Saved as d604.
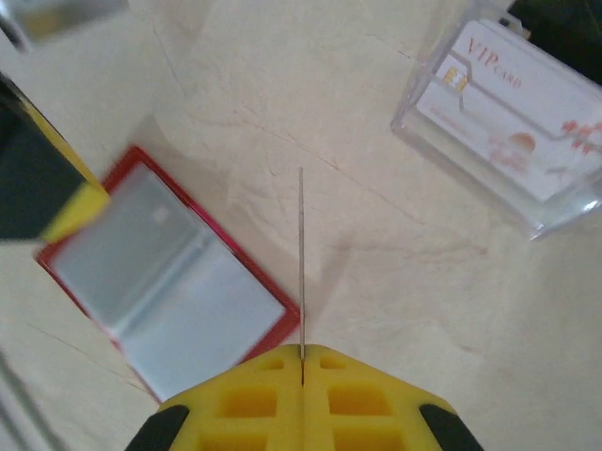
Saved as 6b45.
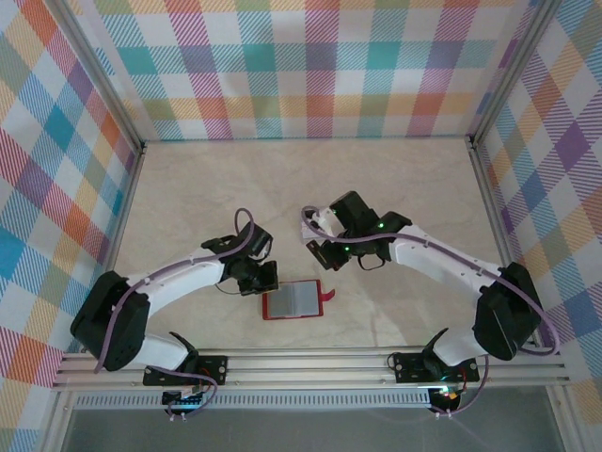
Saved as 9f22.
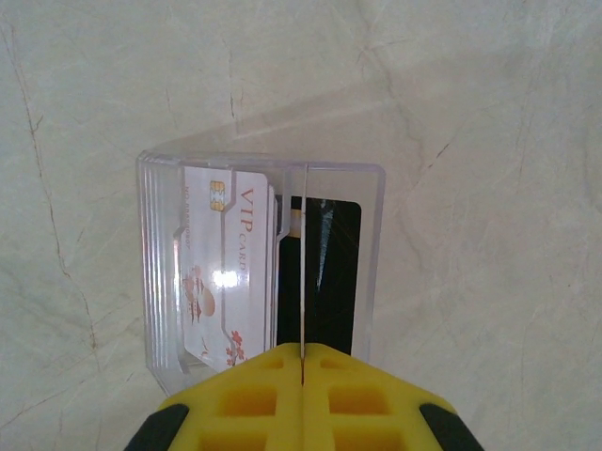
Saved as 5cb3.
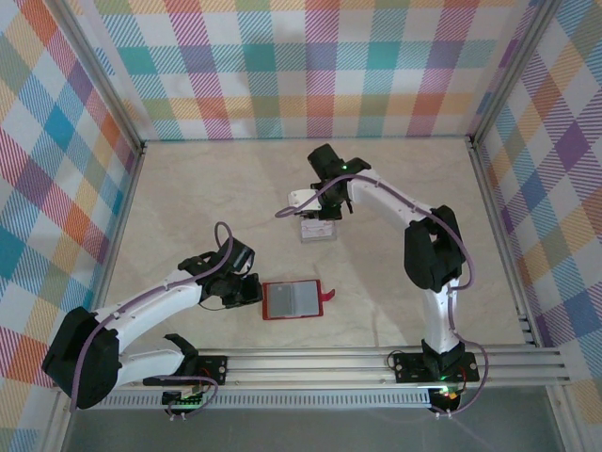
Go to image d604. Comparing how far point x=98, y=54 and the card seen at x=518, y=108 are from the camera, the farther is point x=98, y=54.
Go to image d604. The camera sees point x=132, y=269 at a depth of 9.2 inches.
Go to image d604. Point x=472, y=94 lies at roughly 7.3 inches from the camera.
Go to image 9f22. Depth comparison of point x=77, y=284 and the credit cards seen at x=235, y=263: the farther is point x=77, y=284.
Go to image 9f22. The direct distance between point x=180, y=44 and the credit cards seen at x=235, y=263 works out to 3.8 inches.
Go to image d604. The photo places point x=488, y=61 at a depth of 6.8 inches.
